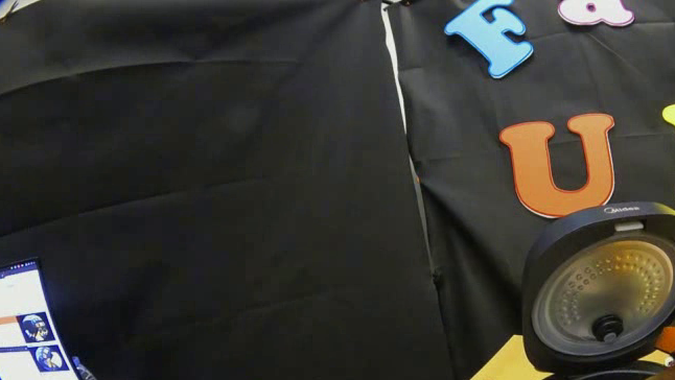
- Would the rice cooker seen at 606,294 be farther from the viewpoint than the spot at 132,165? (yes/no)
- No.
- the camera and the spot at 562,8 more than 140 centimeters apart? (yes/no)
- No.
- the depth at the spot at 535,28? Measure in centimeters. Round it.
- The depth is 75 centimeters.
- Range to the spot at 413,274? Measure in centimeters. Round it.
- I'd estimate 94 centimeters.
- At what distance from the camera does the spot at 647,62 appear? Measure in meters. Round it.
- Its depth is about 0.52 meters.
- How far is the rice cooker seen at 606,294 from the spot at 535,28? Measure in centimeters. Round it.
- The distance is about 89 centimeters.
